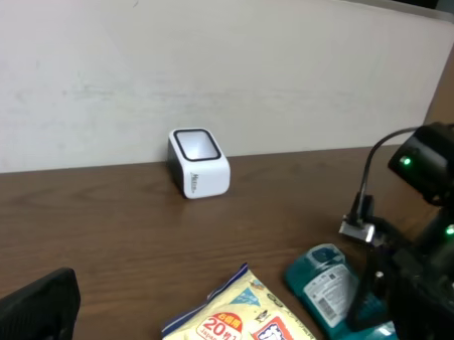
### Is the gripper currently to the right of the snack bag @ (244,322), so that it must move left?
no

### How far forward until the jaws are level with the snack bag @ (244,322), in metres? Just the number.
0.134

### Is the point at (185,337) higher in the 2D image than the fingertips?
no

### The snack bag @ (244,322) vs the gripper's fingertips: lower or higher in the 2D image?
lower

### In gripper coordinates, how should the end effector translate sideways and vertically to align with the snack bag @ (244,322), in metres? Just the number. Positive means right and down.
(0.011, 0.180)

